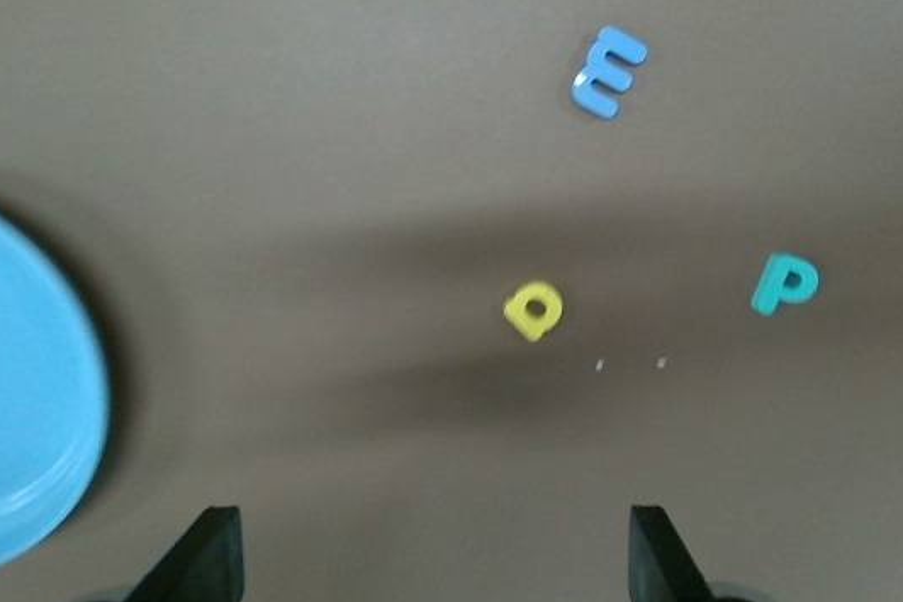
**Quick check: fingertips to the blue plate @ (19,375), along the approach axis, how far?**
14.6 cm.

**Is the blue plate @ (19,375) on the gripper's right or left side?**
Hmm, left.

